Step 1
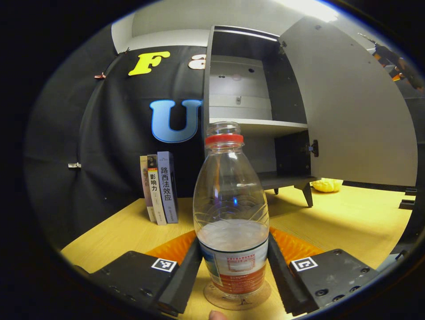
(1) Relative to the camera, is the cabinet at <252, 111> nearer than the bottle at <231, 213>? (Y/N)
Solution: N.
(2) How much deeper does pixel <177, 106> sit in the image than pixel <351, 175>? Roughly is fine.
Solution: The front-to-back separation from pixel <351, 175> back to pixel <177, 106> is 571 mm.
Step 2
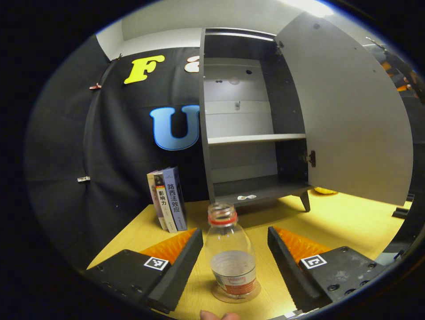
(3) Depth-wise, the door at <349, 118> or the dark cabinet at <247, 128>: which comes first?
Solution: Weighing the door at <349, 118> against the dark cabinet at <247, 128> for camera distance, the nearer is the door.
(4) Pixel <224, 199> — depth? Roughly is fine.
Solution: From the viewpoint of this photo, pixel <224, 199> is 448 mm away.
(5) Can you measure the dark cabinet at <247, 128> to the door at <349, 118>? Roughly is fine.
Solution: The door at <349, 118> lies at a distance from the dark cabinet at <247, 128> of about 485 mm.
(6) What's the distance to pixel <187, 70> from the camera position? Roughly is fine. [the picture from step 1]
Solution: Pixel <187, 70> appears at a camera distance of 832 mm.
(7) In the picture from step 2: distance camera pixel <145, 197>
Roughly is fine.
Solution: The camera is separated from pixel <145, 197> by 808 mm.
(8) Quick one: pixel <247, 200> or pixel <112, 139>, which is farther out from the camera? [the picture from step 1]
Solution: Of pixel <112, 139> and pixel <247, 200>, the camera is farther from pixel <112, 139>.
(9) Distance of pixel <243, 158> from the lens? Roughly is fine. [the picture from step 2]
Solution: In camera coordinates, pixel <243, 158> has a depth of 663 mm.
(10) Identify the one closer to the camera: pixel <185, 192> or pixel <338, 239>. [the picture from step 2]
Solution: Checking pixel <185, 192> against pixel <338, 239>, the one with less depth is pixel <338, 239>.
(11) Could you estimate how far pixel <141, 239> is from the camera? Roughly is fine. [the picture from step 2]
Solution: The camera sees pixel <141, 239> at a depth of 396 mm.
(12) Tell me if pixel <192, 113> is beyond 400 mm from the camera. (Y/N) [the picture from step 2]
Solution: Y.
